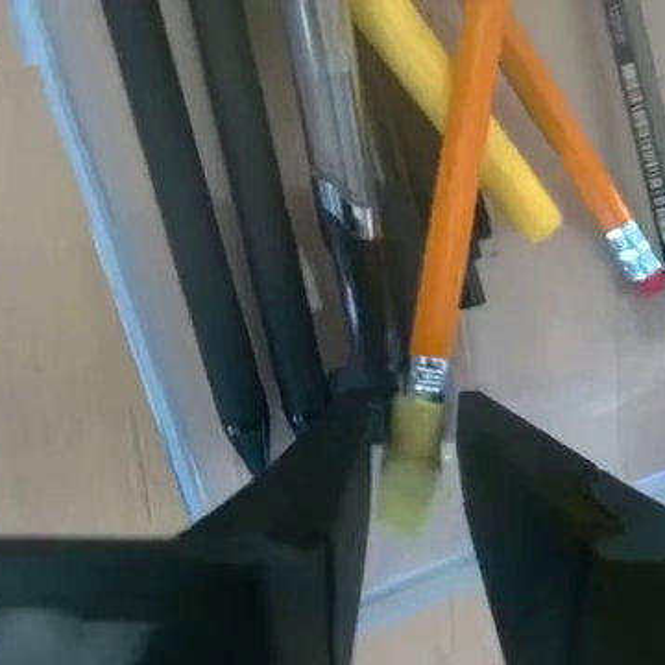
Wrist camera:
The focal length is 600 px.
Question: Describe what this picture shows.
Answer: A dark two-fingered gripper reaches into a clear container holding pens, pencils and other stick-shaped items, on a light wood-coloured surface.

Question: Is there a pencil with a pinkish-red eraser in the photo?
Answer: Yes, one of the pencils has a pinkish-red eraser.

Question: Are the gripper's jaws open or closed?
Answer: Partly open

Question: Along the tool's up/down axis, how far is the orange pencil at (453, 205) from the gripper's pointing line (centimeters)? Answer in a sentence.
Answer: You need 3.9 centimetres up.

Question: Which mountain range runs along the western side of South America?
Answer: The Andes run along the western side of South America.

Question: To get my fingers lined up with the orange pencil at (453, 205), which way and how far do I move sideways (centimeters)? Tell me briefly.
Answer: 0.6 centimetres right, more or less.

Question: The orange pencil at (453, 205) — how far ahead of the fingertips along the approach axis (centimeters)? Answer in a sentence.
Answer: I'd say 1.1 centimetres.

